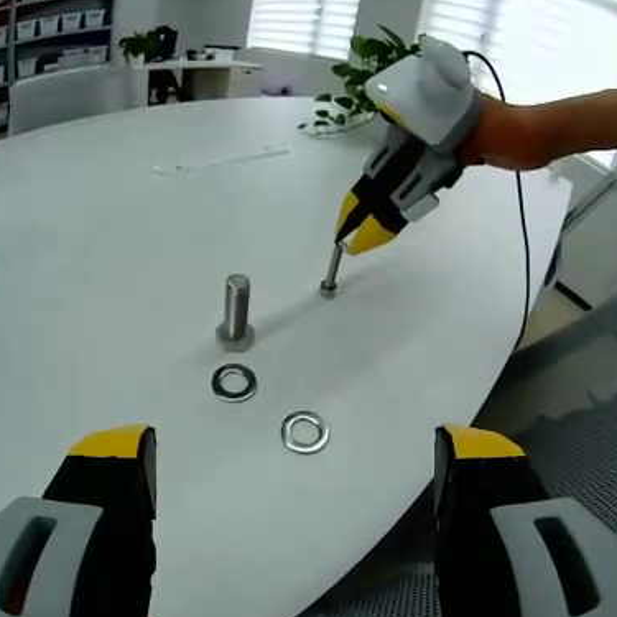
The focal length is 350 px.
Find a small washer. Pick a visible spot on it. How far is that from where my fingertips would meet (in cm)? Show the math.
Where the fingertips would meet: pixel (294, 443), depth: about 11.6 cm
Small washer: pixel (232, 369), depth: about 28.2 cm
Ahead = object depth - fingertip depth = 28.2 - 11.6 = 16.6 cm
Right of the fingertips: about -4.6 cm
Down from the fingertips: about 1.5 cm
Straight-line distance = sqrt(ahead^2 + right^2 + down^2) = sqrt(16.6^2 + (-4.6)^2 + 1.5^2) = 17.3 cm
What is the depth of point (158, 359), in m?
0.28
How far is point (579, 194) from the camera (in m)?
1.67
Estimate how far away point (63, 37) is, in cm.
246.6
